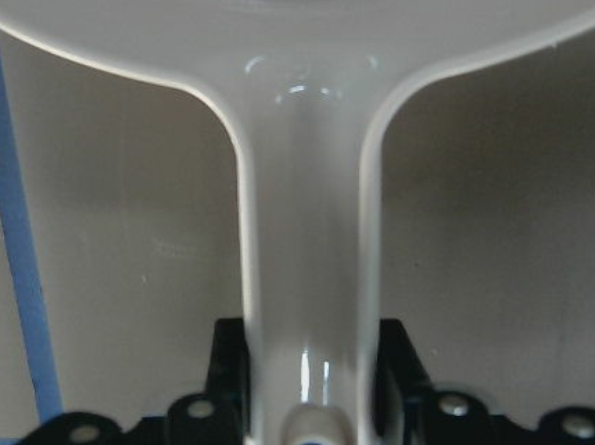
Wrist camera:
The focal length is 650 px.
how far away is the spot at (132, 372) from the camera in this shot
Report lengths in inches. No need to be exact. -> 9 in
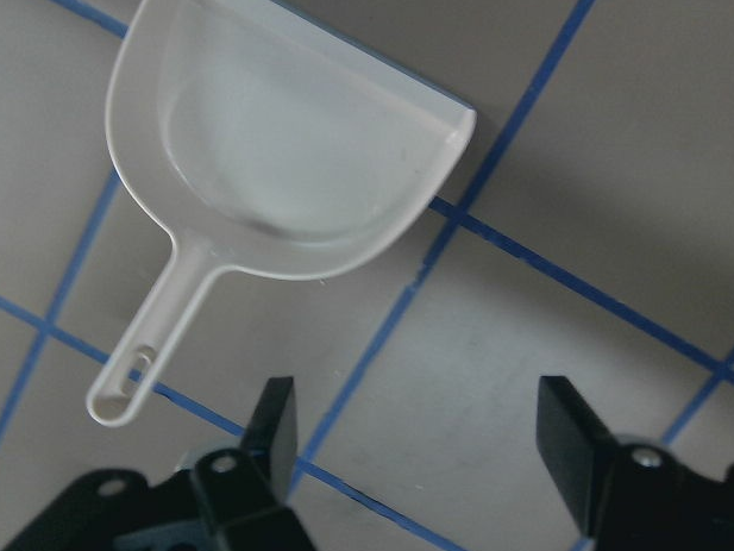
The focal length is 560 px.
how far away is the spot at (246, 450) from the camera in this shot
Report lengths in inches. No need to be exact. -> 4 in
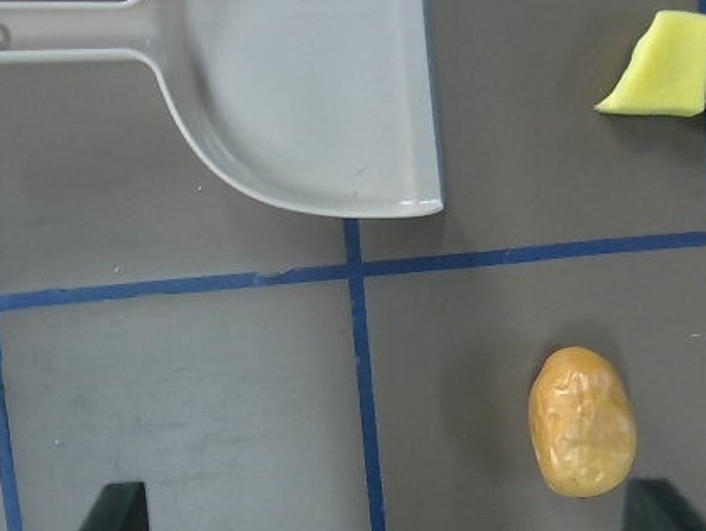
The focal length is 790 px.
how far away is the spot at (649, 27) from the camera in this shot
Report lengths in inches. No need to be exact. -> 20 in
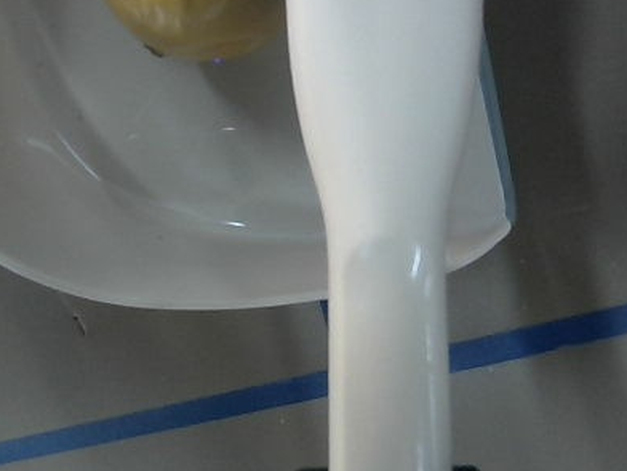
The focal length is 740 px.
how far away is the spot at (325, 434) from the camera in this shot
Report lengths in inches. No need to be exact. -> 11 in
